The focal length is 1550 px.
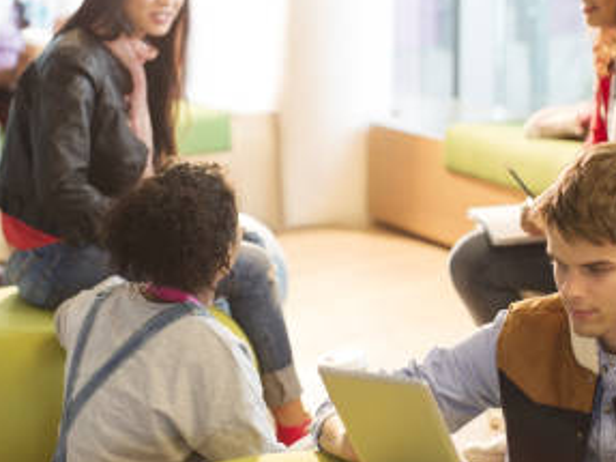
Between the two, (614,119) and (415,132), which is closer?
(614,119)

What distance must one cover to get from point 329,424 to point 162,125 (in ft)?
4.91

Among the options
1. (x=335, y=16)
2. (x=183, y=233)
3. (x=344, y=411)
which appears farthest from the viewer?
(x=335, y=16)

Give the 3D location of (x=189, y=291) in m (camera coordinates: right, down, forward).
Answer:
(-0.20, 0.10, 2.62)

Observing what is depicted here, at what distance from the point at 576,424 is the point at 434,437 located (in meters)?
0.29

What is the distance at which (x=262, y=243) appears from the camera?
3.64 m

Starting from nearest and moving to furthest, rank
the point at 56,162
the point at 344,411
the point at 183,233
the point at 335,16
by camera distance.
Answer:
the point at 344,411 → the point at 183,233 → the point at 56,162 → the point at 335,16

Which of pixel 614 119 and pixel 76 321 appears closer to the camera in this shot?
pixel 76 321

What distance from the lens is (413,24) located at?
6.80 metres

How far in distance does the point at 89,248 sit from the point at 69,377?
2.42ft

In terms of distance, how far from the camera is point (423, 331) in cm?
475

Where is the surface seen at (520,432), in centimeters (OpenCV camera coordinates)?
(30, 29, 222)

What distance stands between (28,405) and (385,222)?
3.41 meters

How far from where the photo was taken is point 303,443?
8.78 ft

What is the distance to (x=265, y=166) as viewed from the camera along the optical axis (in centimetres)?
633

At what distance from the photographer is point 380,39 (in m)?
6.19

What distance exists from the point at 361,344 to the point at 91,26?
60.7 inches

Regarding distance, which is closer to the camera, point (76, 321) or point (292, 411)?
point (76, 321)

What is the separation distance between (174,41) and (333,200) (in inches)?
110

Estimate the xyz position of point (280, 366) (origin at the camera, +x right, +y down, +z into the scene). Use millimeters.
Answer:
(-59, 290, 3346)

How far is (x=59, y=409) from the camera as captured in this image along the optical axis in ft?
10.1

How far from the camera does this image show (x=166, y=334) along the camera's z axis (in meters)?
2.57

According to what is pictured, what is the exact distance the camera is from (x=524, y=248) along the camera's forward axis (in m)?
3.70
